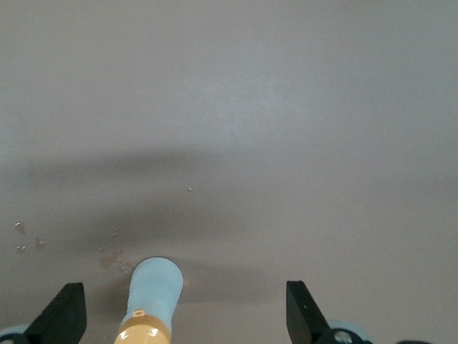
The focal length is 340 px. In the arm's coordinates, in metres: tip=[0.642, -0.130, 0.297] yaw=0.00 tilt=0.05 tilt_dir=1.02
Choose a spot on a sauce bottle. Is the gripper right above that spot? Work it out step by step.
Sauce bottle: pixel (150, 310)
Spot straight below the gripper: (194, 187)
Gap right in the picture ≈ -0.045 m
Gap up in the picture ≈ -0.107 m
Picture right, in the arm's axes = (cos(yaw), sin(yaw)) = (cos(0.00), sin(0.00)) = (1.000, 0.000)
Picture up, in the arm's axes = (-sin(yaw), cos(yaw)) = (0.000, 1.000)
Move = gap right × picture right + gap up × picture up = -0.045 × (1.000, 0.000) + (-0.107) × (0.000, 1.000) = (-0.045, -0.107) m
New position = tip + move = (0.642, -0.130) + (-0.045, -0.107) = (0.597, -0.237) m
Distance to move = √((-0.045)² + (-0.107)²) = 0.116 m
Lined up (within 0.02 m)? 0.116 ≥ 0.02, so no
